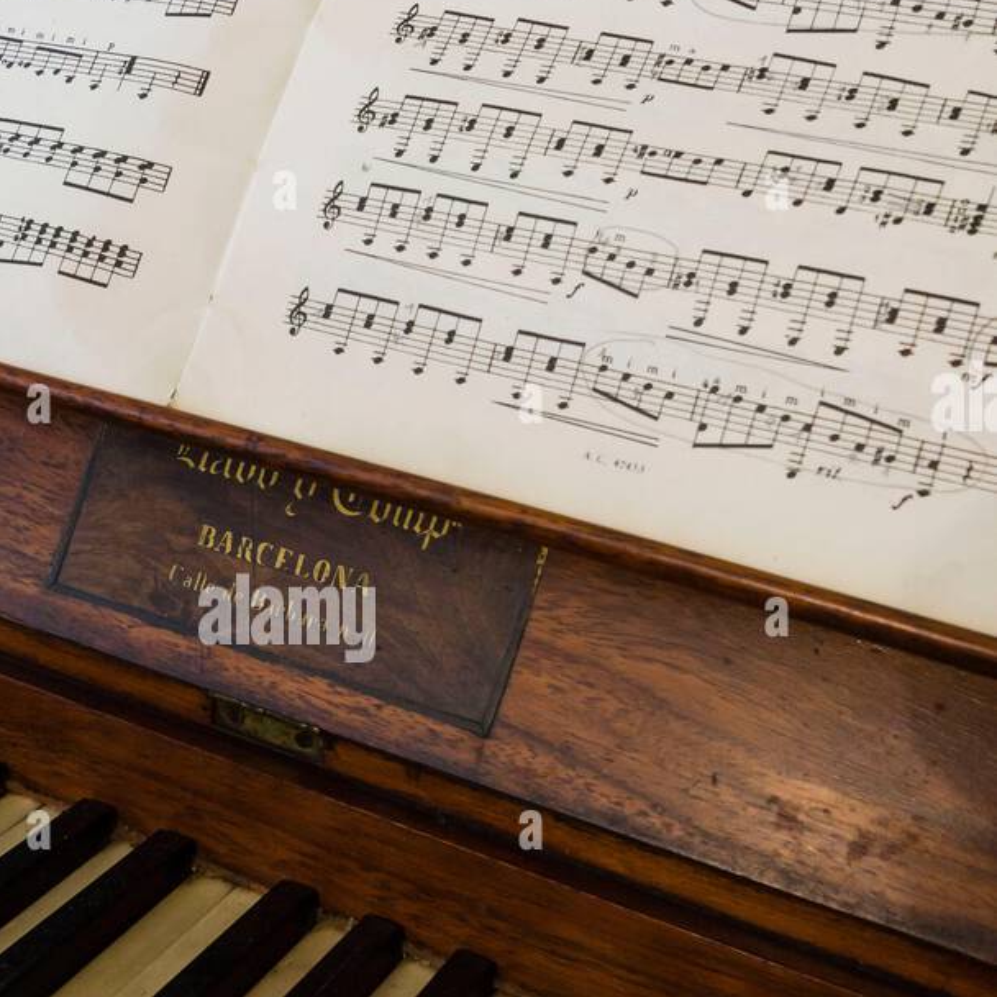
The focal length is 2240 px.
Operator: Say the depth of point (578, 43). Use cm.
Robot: Depth: 49.8 centimeters.
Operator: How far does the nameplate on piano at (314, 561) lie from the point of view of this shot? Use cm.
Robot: It's 53.3 centimeters away.
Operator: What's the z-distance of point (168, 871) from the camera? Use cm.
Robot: Point (168, 871) sits about 55.7 centimeters away.
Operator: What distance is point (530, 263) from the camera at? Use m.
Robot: The camera is 0.495 meters from point (530, 263).
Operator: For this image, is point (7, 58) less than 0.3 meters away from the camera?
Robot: No.
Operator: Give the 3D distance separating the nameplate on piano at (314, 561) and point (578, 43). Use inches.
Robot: The distance is about 5.2 inches.
